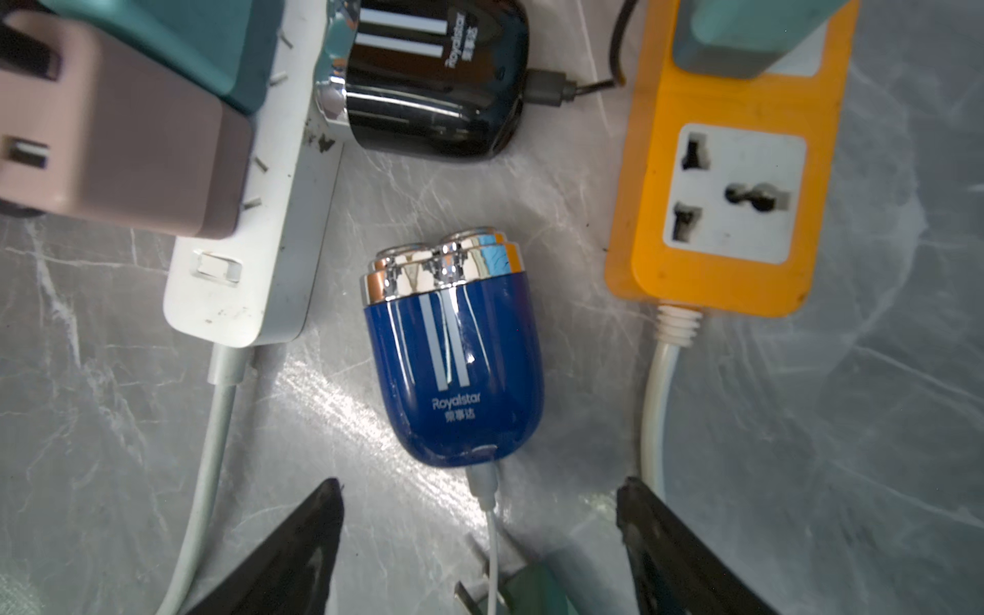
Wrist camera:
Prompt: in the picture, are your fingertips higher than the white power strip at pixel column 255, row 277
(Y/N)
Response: N.

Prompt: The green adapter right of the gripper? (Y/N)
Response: Y

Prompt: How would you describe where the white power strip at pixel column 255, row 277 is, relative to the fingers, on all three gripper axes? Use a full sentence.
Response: Along the gripper's own axes, the white power strip at pixel column 255, row 277 is offset from the fingertips by 3.2 inches to the left, 1.6 inches up and 1.9 inches forward.

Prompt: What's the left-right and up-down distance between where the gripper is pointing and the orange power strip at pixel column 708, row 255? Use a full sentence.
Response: For the TCP to aim directly at the orange power strip at pixel column 708, row 255, the required in-plane correction is 2.5 inches to the right and 2.1 inches up.

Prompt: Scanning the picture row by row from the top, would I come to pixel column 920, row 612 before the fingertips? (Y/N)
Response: N.

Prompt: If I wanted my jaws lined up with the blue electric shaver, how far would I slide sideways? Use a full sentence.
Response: Laterally, the blue electric shaver lies away from the gripper tips by 0.4 inches to the left.

